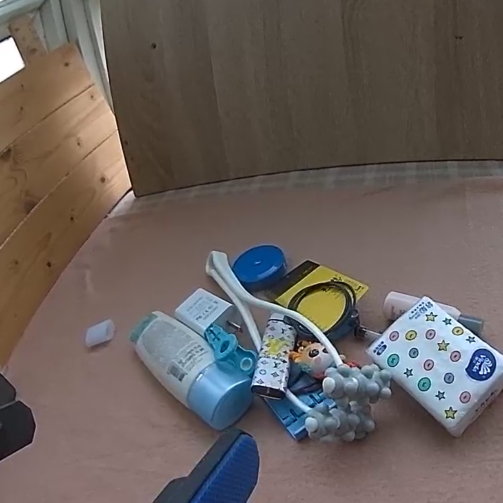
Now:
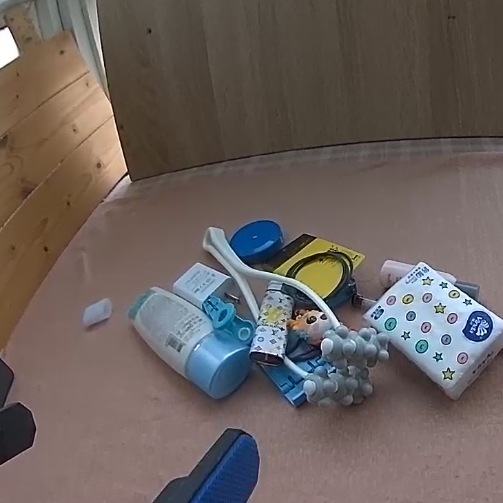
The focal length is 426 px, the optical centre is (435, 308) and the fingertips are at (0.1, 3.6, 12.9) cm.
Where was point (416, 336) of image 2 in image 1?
[419, 374]
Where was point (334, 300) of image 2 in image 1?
[336, 333]
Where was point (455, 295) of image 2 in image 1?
[459, 332]
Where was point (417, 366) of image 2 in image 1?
[420, 404]
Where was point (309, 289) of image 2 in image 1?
[311, 322]
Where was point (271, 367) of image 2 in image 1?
[273, 400]
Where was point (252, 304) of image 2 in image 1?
[254, 334]
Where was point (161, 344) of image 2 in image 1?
[163, 371]
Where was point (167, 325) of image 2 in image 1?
[170, 352]
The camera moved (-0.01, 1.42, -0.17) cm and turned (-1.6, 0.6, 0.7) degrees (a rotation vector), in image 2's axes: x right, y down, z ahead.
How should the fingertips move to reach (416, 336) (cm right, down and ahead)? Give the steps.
Same point in image 1: (419, 374)
Lens distortion: small
Without the rotation = (419, 374) rotated by (1.6, -0.6, -0.7) degrees = (415, 362)
Disparity in y = 362 − 336 = 26 px
Pixels from centre = 362 − 308 = 54 px
Depth = (focal length × move down − pixels from centre × move ahead) / disparity = (426 × 1.42 − 54 × (-0.17)) / 26 = (604.92 − (-9.18)) / 26 = 614.1 / 26 = 23.6 cm
Right of the camera = (x − centre x) × depth / focal length = (416 − 435) × 23.6 / 426 = -1.1 cm
Down from the camera = (y − centre y) × depth / focal length = (336 − 308) × 23.6 / 426 = 1.6 cm
From the fingertips = (right, down, depth) − fingertips = (-1.1, 1.6, 23.6) − (0.1, 3.6, 12.9) = (-1.2, -2.0, 10.7) cm
Between the fingers? no
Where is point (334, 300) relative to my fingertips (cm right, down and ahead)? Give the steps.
Same point in image 1: (336, 333)
Lens distortion: small
Without the rotation = (336, 333) rotated by (1.6, -0.6, -0.7) degrees = (332, 322)
Disparity in y = 322 − 300 = 22 px
Pixels from centre = 322 − 308 = 14 px
Depth = (focal length × move down − pixels from centre × move ahead) / disparity = (426 × 1.42 − 14 × (-0.17)) / 22 = (604.92 − (-2.38)) / 22 = 607.3 / 22 = 27.6 cm
Right of the camera ≈ -6.7 cm
Down from the camera ≈ -0.5 cm
From the fingertips = (right, down, depth) − fingertips = (-6.7, -0.5, 27.6) − (0.1, 3.6, 12.9) = (-6.8, -4.1, 14.7) cm
Between the fingers? no
